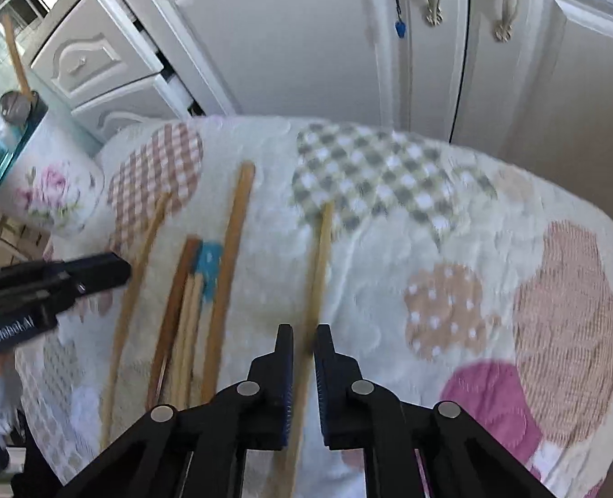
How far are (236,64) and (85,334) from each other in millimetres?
393

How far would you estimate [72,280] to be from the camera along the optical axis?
0.11m

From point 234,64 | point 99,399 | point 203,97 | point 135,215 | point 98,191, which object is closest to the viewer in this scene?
point 99,399

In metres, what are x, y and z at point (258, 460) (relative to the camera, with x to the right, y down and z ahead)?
(-0.024, 0.109, 0.112)

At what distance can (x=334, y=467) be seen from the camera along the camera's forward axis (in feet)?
0.34

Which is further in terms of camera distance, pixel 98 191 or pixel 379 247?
pixel 98 191

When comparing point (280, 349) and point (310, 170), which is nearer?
point (280, 349)

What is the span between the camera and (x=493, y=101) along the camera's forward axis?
9.60 inches

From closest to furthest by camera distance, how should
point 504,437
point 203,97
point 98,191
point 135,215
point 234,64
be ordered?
point 504,437 → point 135,215 → point 98,191 → point 234,64 → point 203,97

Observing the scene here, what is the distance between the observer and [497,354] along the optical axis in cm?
10.7

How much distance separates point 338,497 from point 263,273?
0.423 feet

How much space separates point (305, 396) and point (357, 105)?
0.37 metres

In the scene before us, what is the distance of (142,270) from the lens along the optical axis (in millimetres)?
176

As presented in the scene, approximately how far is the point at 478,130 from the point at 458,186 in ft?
0.80

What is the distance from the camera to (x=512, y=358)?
10.4cm

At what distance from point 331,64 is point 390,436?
0.37m

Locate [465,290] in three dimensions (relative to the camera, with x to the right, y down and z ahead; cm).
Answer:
(8.1, 2.0, 12.4)

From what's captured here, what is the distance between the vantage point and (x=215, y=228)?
0.17 metres

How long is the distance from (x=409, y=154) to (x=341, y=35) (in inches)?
8.28

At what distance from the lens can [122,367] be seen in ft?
0.49

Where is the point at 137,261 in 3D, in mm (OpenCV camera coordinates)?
(-126, 8, 180)

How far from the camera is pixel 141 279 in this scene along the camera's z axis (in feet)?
0.57
